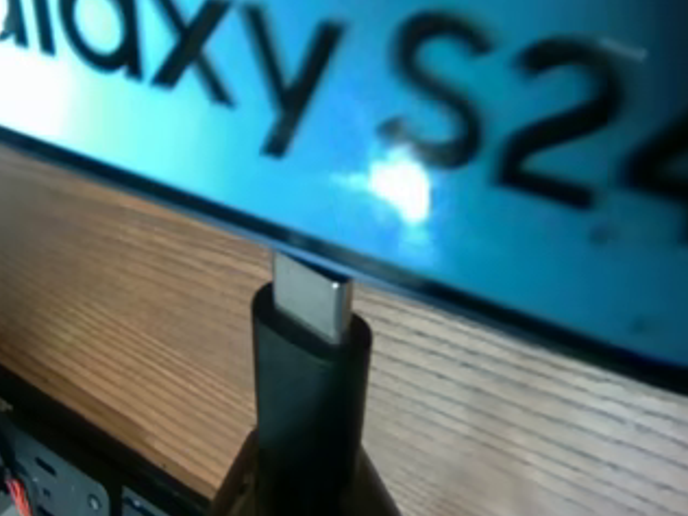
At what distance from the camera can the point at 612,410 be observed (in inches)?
9.31

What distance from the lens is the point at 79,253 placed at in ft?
1.10

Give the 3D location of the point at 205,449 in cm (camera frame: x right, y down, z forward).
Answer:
(-6.8, 9.4, 35.2)

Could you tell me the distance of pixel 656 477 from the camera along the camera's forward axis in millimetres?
239

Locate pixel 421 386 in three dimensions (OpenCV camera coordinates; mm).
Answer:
(29, 48, 270)

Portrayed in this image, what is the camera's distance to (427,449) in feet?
0.93

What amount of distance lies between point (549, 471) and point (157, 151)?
242 mm

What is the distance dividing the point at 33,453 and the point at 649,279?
398 millimetres

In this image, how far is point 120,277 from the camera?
32.8 centimetres

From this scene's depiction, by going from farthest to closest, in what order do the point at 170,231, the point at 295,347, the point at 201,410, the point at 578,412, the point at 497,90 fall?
1. the point at 201,410
2. the point at 170,231
3. the point at 578,412
4. the point at 295,347
5. the point at 497,90

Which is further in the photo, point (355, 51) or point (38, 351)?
point (38, 351)

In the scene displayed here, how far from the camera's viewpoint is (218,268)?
295mm

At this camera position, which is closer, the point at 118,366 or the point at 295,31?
the point at 295,31

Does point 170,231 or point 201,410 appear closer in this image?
point 170,231

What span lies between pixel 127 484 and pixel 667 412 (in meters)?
0.26

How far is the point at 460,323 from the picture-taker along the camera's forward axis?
0.822ft

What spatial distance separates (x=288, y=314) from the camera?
3.10 inches

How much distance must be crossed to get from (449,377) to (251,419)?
0.349 feet

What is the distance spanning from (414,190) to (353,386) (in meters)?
0.04

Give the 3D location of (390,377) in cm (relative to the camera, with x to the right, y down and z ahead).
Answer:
(1.8, 4.5, 27.6)

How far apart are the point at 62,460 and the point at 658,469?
28.2 cm

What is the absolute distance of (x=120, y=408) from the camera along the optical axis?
0.37 meters

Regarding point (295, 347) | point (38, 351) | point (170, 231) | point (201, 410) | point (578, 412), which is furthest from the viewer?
point (38, 351)
